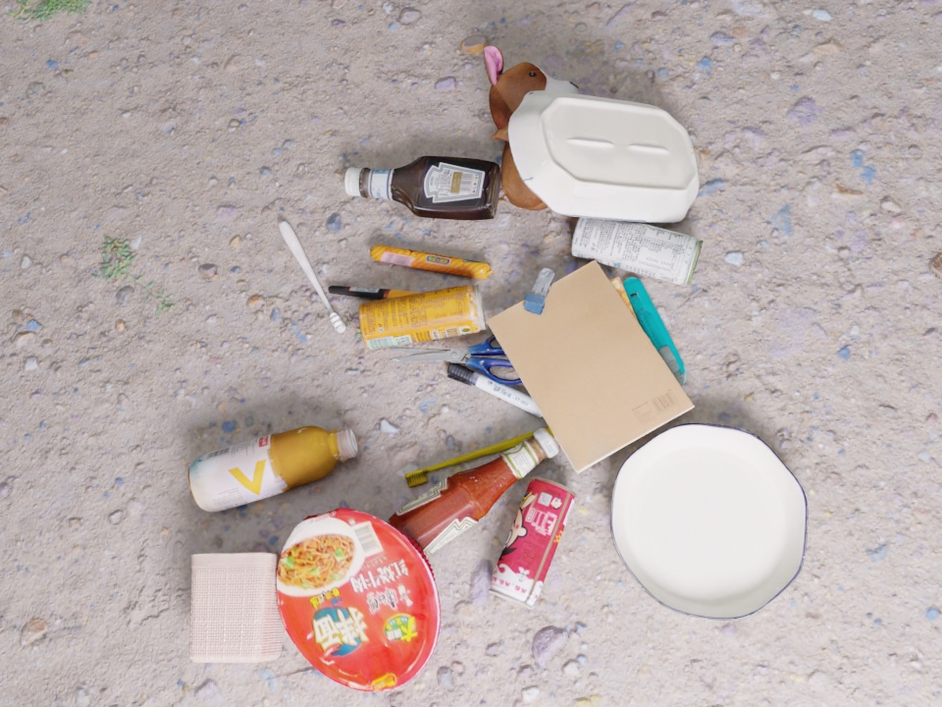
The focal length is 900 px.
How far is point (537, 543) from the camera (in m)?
0.944
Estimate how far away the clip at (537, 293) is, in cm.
104.6
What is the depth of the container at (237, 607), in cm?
97.1
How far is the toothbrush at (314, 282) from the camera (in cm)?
113.2
